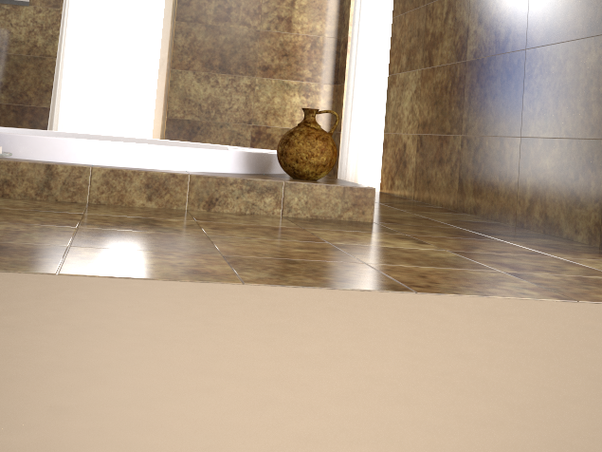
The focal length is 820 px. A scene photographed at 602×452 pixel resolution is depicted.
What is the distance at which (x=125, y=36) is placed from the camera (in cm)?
578

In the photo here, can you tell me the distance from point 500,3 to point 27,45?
11.7ft

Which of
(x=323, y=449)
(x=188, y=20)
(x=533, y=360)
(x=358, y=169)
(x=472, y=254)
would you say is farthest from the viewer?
(x=188, y=20)

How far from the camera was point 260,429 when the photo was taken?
81cm

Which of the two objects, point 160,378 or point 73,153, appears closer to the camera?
point 160,378

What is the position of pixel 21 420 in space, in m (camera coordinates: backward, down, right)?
(-0.77, 0.17, -0.25)

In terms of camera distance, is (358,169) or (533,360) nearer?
(533,360)

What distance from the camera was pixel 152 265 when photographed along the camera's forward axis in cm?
165

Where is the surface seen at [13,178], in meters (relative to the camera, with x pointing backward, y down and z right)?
(-2.70, -0.15, -0.95)

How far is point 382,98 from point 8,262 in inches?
184

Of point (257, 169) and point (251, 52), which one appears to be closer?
point (257, 169)

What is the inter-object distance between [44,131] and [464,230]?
2.49 meters

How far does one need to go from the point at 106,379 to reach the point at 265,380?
18 centimetres

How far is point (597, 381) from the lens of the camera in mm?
1102

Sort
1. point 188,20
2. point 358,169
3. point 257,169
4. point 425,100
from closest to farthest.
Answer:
point 257,169 → point 425,100 → point 358,169 → point 188,20

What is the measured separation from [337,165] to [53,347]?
16.7ft

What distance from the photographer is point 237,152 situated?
10.4ft

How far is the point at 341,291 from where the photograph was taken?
1.56 m

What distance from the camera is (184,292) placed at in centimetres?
141

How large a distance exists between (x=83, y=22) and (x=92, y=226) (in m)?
3.92

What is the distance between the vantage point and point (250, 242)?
2.13 meters

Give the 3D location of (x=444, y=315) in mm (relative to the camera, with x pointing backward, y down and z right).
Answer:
(-1428, 144, 238)

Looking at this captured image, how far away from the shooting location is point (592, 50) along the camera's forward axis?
9.27ft
